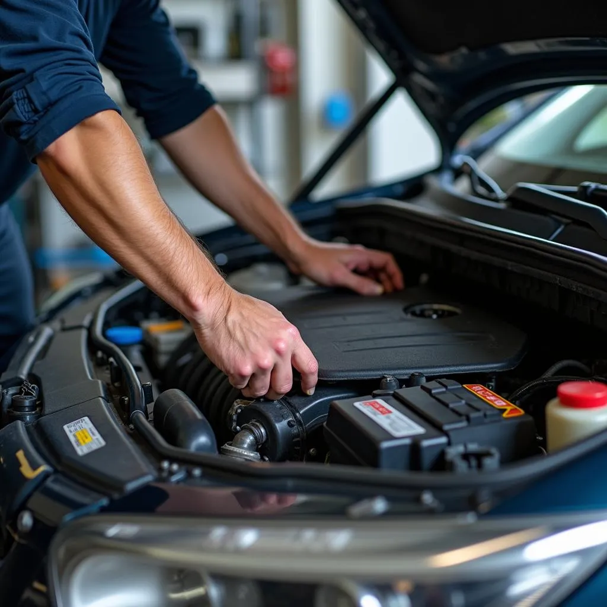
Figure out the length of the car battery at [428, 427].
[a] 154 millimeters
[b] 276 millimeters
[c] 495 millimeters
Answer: [b] 276 millimeters
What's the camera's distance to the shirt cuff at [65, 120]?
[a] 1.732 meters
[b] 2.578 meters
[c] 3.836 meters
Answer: [a] 1.732 meters
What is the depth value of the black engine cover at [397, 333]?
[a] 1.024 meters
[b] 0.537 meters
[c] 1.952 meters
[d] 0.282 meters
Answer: [c] 1.952 meters
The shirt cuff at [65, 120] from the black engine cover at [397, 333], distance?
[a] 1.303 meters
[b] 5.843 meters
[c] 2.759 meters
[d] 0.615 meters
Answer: [d] 0.615 meters
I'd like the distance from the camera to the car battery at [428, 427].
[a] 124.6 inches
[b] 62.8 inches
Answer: [b] 62.8 inches
